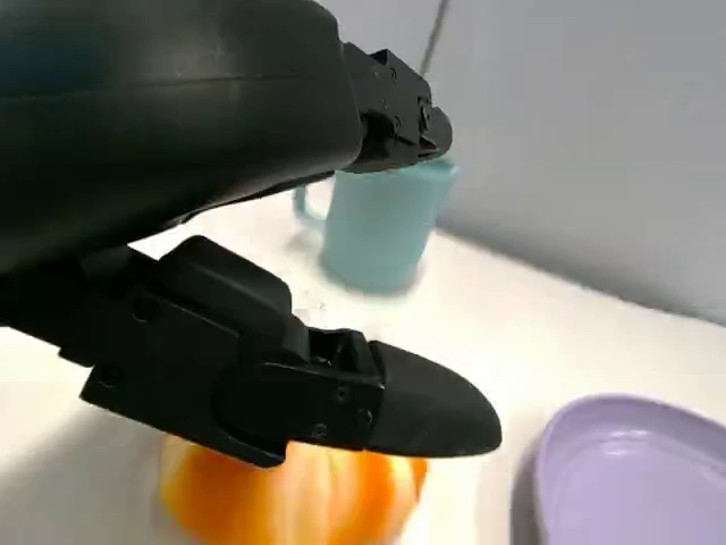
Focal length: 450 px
How far from the camera would you say pixel (580, 61) is?
Options: 0.808 m | 0.371 m
=> 0.371 m
Distance of pixel (369, 525) from the lens?
Options: 0.134 m | 0.202 m | 0.059 m | 0.089 m
=> 0.134 m
Depth to pixel (666, 458), please.
Options: 0.440 m | 1.508 m | 0.814 m | 0.237 m
=> 0.237 m
In this picture, how far from the camera is pixel (546, 401)?
Options: 0.145 m | 0.482 m | 0.265 m
=> 0.265 m
Less than 0.59 m from the camera: is that where pixel (486, 43) is?
Options: No | Yes
=> Yes
